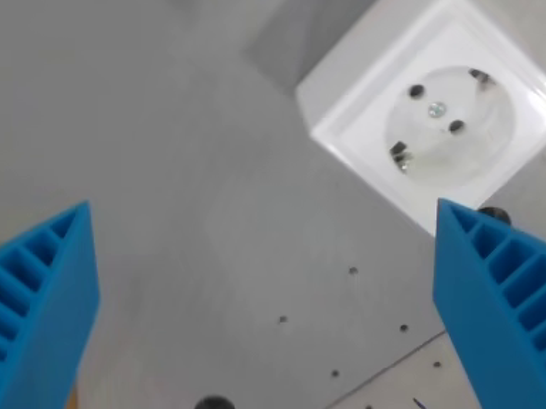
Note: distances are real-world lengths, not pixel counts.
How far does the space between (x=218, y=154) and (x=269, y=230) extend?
0.038 meters

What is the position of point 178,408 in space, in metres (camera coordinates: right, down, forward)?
(-0.041, 0.089, 0.371)

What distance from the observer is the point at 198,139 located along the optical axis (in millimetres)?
318

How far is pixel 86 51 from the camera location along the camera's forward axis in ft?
0.989

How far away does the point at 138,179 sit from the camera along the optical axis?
32.4 cm

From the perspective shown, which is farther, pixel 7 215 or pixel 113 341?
pixel 113 341

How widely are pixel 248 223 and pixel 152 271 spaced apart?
43 millimetres

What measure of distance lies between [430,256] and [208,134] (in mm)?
103

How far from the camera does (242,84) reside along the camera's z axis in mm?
310

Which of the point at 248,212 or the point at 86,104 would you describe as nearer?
the point at 86,104

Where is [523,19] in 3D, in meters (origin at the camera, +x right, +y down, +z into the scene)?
(0.088, -0.065, 0.306)

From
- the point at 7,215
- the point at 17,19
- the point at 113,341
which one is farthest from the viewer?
the point at 113,341

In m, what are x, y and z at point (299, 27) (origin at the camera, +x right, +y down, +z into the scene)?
(0.009, -0.062, 0.302)

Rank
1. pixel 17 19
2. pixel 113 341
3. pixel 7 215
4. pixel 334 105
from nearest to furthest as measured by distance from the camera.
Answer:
1. pixel 334 105
2. pixel 17 19
3. pixel 7 215
4. pixel 113 341

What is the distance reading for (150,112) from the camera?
1.026 ft

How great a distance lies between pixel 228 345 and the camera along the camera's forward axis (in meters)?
0.359

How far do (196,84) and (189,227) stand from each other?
0.058 m

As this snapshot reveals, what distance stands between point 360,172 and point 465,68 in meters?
0.046

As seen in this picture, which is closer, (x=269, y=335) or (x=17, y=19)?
(x=17, y=19)

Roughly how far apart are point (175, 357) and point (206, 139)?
0.325ft

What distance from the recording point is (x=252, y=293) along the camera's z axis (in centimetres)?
34.8

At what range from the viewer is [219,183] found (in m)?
0.326

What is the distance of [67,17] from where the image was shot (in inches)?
11.66
